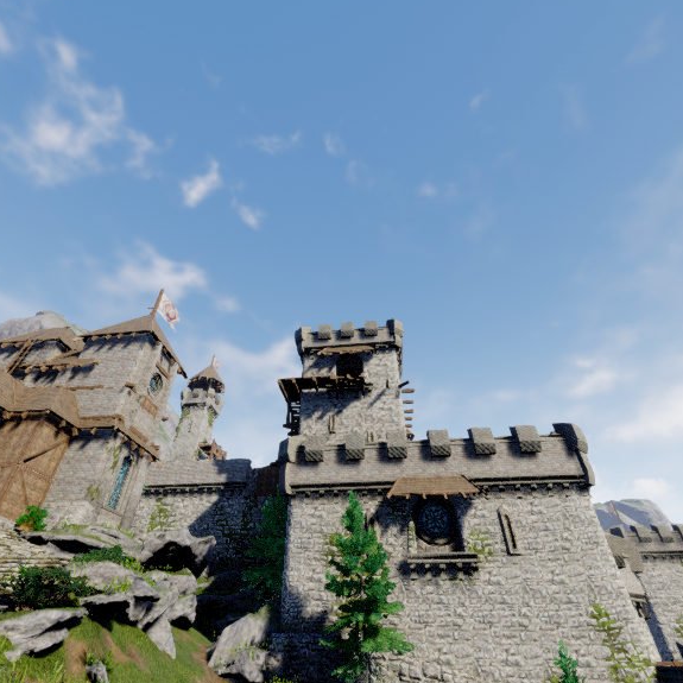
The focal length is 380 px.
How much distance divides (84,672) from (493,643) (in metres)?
19.5

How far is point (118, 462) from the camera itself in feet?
92.8

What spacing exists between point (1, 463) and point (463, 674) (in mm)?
29596

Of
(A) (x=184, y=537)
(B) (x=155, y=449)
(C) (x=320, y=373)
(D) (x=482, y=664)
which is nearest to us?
(D) (x=482, y=664)

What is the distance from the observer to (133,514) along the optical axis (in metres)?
29.7

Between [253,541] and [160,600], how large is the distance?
12.9 meters

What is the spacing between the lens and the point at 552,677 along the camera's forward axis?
66.3 feet

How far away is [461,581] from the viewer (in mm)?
23024

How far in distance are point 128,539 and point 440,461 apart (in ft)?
71.6

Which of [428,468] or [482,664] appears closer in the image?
[482,664]

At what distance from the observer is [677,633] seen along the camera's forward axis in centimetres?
4513

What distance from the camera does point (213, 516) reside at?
130 feet

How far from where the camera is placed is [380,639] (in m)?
18.2

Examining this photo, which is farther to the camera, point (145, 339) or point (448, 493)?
point (145, 339)

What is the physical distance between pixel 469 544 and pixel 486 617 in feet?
11.6

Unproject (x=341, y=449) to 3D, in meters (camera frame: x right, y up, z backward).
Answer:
(-0.02, -8.02, -28.12)

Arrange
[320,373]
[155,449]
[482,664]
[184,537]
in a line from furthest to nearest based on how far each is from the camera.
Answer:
[320,373], [155,449], [184,537], [482,664]

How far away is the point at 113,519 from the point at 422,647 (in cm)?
2211

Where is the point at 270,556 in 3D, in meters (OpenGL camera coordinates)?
(-5.77, -17.42, -30.97)

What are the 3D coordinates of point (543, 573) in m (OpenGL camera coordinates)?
(11.72, -13.54, -22.88)

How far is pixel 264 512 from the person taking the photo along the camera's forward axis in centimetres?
3370

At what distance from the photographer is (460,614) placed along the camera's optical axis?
22.1 metres

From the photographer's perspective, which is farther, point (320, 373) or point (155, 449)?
point (320, 373)
